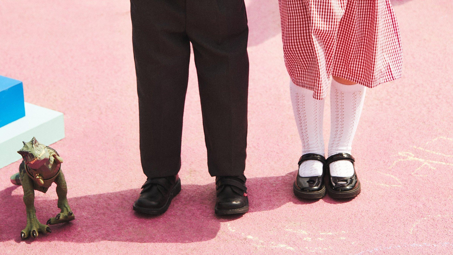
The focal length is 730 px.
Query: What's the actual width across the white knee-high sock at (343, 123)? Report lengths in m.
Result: Roughly 0.06 m.
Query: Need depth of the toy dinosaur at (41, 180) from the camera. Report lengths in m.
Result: Roughly 1.51 m.
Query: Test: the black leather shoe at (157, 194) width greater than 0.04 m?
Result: Yes.
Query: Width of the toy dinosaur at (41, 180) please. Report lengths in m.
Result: Roughly 0.11 m.
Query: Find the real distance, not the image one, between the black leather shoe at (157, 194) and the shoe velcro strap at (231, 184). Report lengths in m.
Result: Roughly 0.17 m.
